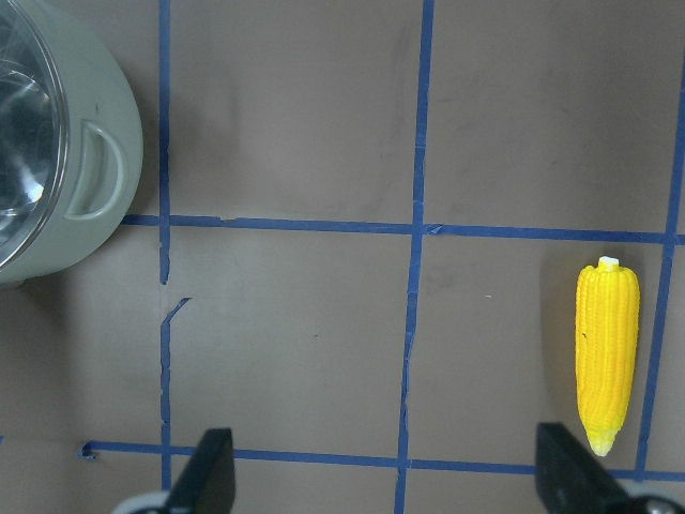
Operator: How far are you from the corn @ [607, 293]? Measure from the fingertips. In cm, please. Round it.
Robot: 34
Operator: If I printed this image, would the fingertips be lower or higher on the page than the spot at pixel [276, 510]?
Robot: higher
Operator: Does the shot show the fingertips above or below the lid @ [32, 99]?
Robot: below
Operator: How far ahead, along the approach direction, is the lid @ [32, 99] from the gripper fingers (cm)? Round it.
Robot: 27
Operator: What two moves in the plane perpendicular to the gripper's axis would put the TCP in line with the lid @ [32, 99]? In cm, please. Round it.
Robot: left by 28 and up by 17
